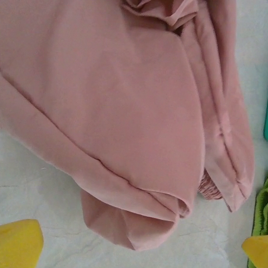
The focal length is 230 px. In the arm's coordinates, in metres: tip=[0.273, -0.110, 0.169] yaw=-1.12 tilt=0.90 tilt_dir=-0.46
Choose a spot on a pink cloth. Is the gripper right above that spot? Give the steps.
Pink cloth: at (105, 107)
Spot straight below the gripper: (32, 190)
Gap right in the image ~ 0.040 m
Gap up in the image ~ 0.071 m
Image right, in the arm's axes = (cos(yaw), sin(yaw)) = (cos(-1.12), sin(-1.12)) = (0.436, -0.900)
Image up, in the arm's axes = (-sin(yaw), cos(yaw)) = (0.900, 0.436)
Move = gap right * image right + gap up * image up = 0.040 * (0.436, -0.900) + 0.071 * (0.900, 0.436) = (0.081, -0.005) m
New position = tip + move = (0.273, -0.110) + (0.081, -0.005) = (0.354, -0.115) m
Length of the move = sqrt(0.081**2 + (-0.005)**2) = 0.081 m
Lined up (within 0.02 m)? 0.081 >= 0.02, so no
